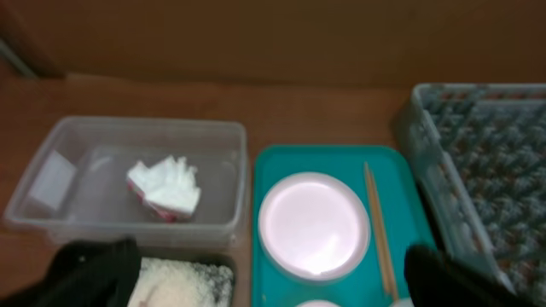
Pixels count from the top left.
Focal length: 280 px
hey which is nearer the gripper tips, the chopstick at (381,243) or the teal tray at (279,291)?
Answer: the teal tray
